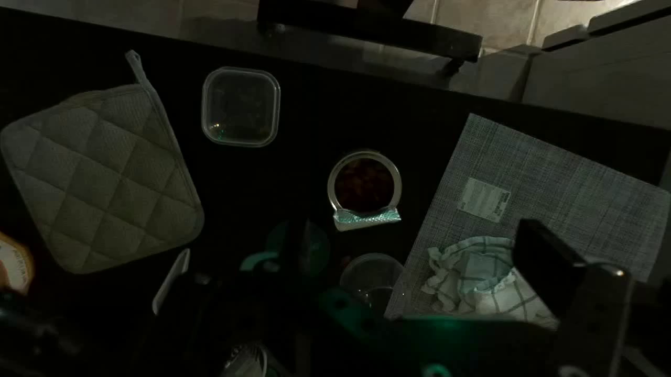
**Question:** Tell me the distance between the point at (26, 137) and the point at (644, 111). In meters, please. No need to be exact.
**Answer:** Approximately 0.98m

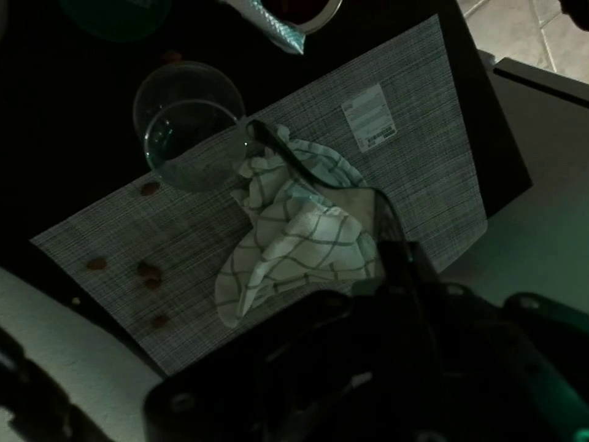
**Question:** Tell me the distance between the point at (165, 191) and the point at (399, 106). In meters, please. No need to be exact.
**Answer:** Approximately 0.25m

